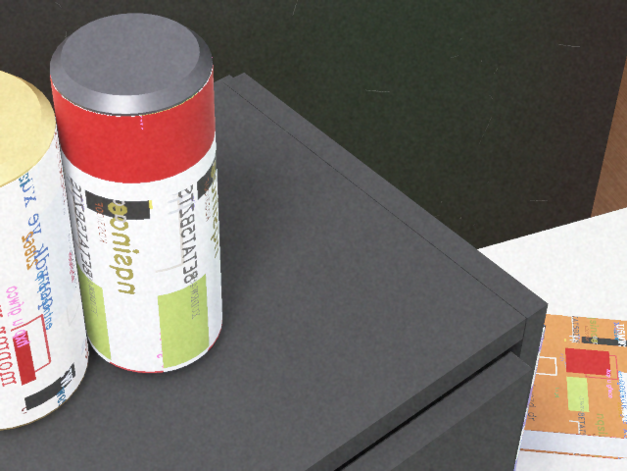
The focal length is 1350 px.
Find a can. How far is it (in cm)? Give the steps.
Position in the image: (141, 187)
Opposite edges: (68, 199), (217, 188)
Size in pixels = √((217 − 68)² + (199 − 188)²) = 149 px
Actual size ≈ 5.1 cm
Distance from the camera = focal length × actual size ÷ size in pixels = 1350 × 5.1 ÷ 149 = 46.2 cm
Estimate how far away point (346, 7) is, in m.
1.369
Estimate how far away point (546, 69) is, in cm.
154.2
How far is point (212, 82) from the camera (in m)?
0.443
